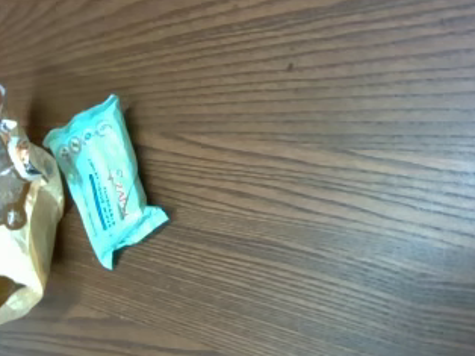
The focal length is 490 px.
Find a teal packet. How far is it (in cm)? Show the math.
Position in the image: (88, 144)
Opposite edges: (78, 114), (136, 241)
Apparent span = sqrt((136 - 78)**2 + (241 - 114)**2) = 140 px
Real span ~ 11.9 cm
Distance from the camera = focal length * real span / apparent span = 490 * 11.9 / 140 = 41.6 cm
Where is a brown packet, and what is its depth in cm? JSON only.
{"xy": [0, 273], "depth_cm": 41.9}
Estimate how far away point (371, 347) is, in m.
0.325
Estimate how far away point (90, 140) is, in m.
0.406
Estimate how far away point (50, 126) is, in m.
0.477
